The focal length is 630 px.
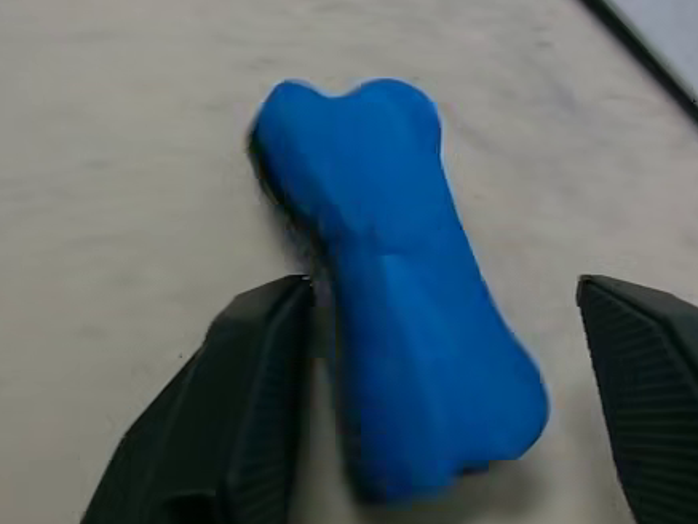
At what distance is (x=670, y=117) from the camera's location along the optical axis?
0.187 metres

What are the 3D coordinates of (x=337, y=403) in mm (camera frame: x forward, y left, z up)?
(101, 2, -22)

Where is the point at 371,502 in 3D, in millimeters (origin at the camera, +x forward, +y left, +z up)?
(95, -3, -36)

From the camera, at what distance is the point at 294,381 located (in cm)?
8.9

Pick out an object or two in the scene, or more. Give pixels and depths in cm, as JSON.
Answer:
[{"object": "eraser", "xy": [396, 288], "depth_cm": 9.8}]

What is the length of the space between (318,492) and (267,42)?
0.319 ft

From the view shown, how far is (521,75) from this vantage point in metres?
0.171

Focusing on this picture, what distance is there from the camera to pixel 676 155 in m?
0.179

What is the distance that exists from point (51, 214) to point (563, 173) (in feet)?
0.384

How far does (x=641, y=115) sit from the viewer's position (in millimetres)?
182

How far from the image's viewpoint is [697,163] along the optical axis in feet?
0.595

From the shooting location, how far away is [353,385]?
3.80 inches

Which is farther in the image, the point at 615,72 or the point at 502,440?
the point at 615,72

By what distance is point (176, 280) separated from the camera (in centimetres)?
10.5

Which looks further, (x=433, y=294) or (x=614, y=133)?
(x=614, y=133)

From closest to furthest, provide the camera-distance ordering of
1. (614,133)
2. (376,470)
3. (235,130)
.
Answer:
(376,470), (235,130), (614,133)

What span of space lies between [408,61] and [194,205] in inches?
2.90

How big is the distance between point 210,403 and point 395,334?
0.034 meters
